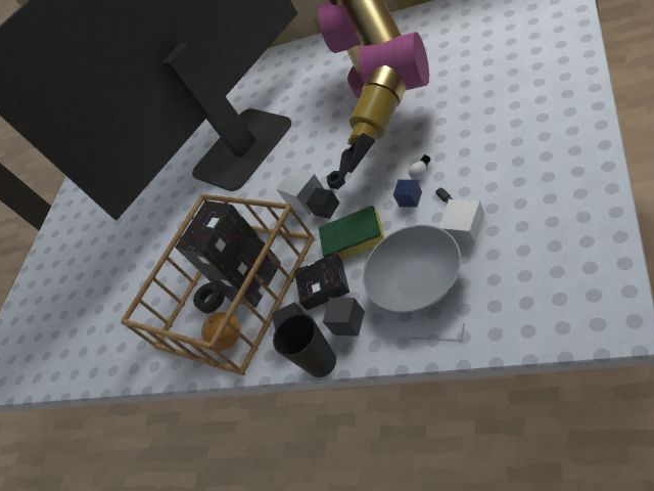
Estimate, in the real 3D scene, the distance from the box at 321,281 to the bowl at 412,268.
The box at 321,281 and the bowl at 412,268 are 0.158m apart.

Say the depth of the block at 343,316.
The block at 343,316 sits 1.014m from the camera.

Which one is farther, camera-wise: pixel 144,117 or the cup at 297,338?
Of pixel 144,117 and the cup at 297,338, the more remote from the camera is pixel 144,117.

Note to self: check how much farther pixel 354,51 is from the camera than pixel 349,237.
From the camera, pixel 354,51 is more distant than pixel 349,237 by 0.182m.

